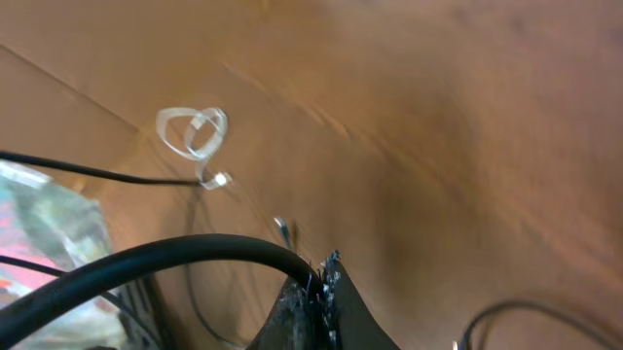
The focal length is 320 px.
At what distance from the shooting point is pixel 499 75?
1.260 ft

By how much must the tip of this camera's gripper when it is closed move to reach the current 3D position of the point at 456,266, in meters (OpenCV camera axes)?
(0.148, 0.059, 0.219)

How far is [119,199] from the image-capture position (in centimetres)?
72.0

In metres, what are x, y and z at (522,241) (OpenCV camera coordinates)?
(0.202, 0.065, 0.296)

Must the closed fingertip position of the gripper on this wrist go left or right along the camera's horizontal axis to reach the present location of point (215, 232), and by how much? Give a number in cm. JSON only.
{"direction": "left", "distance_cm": 15.0}

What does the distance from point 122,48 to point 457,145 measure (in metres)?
0.70

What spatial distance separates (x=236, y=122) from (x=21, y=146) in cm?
46.6

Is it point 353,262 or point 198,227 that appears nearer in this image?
point 353,262

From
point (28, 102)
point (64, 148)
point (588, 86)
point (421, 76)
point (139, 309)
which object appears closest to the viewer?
point (588, 86)

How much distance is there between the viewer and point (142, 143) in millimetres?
787

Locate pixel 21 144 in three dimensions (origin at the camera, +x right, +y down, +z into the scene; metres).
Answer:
(-0.605, -0.061, 0.660)

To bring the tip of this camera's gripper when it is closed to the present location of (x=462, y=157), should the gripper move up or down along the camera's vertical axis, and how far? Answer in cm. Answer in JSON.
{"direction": "up", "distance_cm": 5.2}

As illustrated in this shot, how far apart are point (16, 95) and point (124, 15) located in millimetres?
264

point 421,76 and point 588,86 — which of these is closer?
point 588,86

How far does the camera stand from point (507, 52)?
392 millimetres

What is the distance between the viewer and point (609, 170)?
0.29 metres

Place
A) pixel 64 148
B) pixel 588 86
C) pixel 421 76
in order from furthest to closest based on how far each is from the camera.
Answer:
pixel 64 148, pixel 421 76, pixel 588 86

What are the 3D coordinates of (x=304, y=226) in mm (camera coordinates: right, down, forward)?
(-6, 72, 429)

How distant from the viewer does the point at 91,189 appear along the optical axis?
0.78 meters

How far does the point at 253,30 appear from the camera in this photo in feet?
2.50

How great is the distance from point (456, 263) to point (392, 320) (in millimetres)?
86

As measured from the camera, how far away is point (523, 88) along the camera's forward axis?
0.36 meters

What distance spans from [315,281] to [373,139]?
14.80 inches

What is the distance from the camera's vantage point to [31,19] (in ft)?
1.91

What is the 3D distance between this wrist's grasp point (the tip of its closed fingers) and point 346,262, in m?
0.29

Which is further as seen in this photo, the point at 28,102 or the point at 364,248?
the point at 28,102

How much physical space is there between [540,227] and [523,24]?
26.9cm
